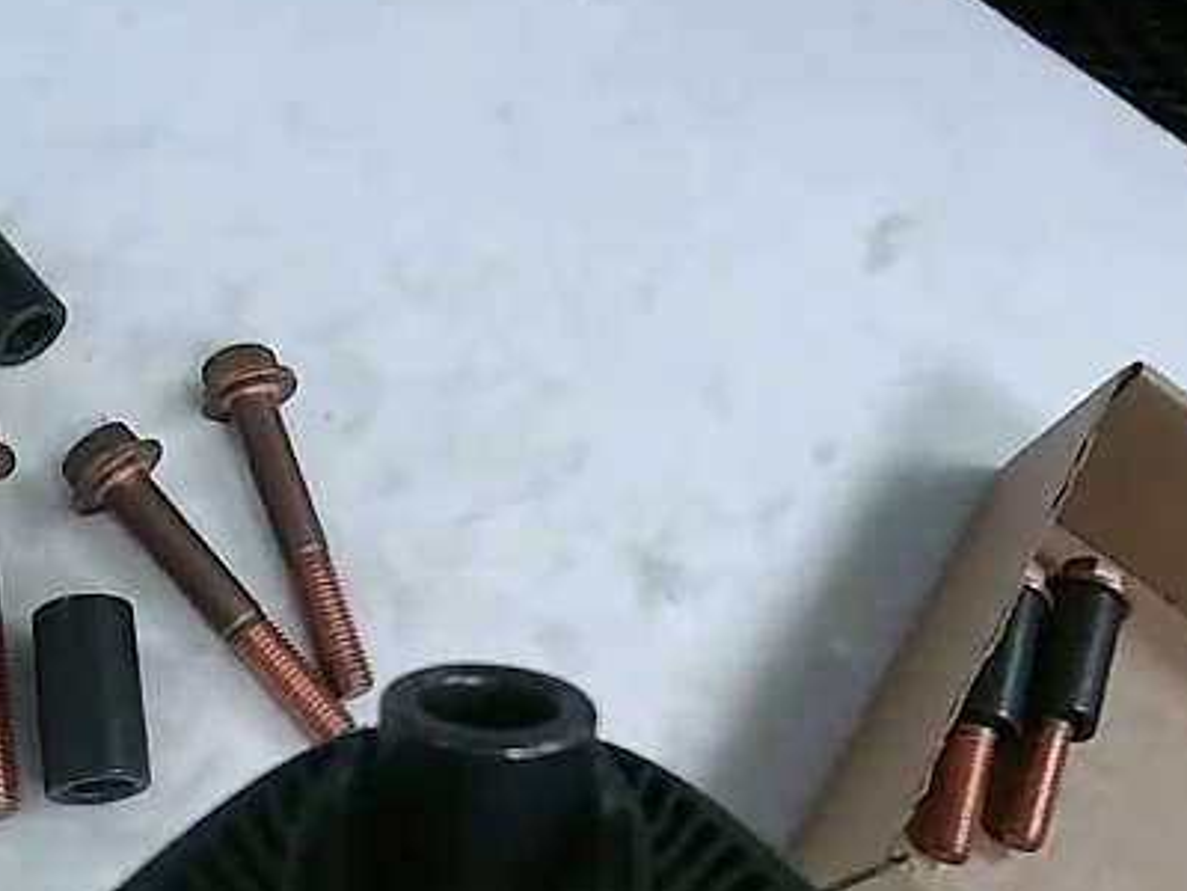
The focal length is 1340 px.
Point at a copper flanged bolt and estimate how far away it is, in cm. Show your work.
Pixel: (108, 464)
Endpoints: (87, 434), (273, 699)
Size in the image = sqrt((273 - 87)^2 + (699 - 434)^2) = 324 px
Real size: about 5.8 cm
Depth = focal length * real size / size in the image = 1340 * 5.8 / 324 = 24.0 cm
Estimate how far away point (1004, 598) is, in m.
0.238
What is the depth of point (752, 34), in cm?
36.3
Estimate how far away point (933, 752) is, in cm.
21.8
